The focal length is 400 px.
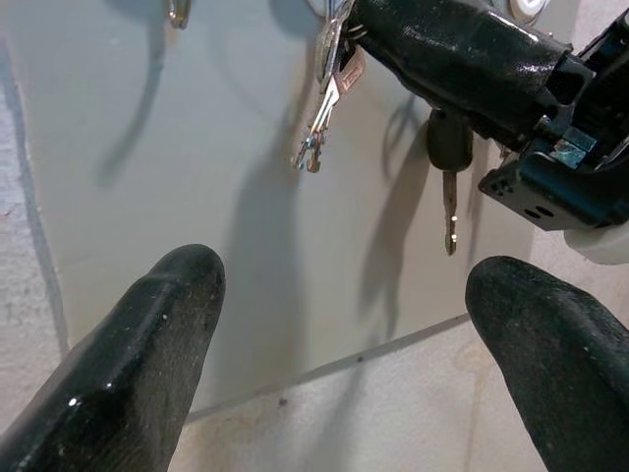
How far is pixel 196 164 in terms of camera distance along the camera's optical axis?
158 mm

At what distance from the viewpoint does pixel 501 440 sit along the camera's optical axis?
1.240 feet

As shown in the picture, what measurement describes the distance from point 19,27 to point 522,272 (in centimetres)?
15.8

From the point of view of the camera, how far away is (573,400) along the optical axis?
6.5cm

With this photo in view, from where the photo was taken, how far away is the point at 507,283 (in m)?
0.08

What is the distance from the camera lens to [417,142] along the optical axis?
0.21m

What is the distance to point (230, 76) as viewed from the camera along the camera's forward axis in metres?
0.16

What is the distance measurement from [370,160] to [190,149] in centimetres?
8.9

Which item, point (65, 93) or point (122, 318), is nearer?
point (122, 318)

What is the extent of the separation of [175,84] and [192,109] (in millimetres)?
11

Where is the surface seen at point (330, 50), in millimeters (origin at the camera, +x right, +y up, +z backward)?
(3, 61, -132)

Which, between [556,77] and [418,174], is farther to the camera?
[418,174]

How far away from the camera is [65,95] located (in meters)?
0.13

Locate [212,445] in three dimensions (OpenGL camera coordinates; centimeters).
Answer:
(-5.7, -11.1, -20.8)

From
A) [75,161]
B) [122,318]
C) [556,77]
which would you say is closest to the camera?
[122,318]

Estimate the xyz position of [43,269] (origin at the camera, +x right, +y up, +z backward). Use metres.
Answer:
(-0.102, -0.013, -0.145)

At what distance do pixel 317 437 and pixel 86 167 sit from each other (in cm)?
20.2

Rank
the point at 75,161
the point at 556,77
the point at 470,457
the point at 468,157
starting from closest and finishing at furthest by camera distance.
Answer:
the point at 556,77, the point at 75,161, the point at 468,157, the point at 470,457

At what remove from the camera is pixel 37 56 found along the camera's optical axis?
12.6 cm

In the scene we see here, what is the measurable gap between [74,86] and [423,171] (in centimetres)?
16.6

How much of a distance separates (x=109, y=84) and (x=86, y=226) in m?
0.05

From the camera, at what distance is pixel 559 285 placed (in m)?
0.08

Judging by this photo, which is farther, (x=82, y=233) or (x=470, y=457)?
(x=470, y=457)
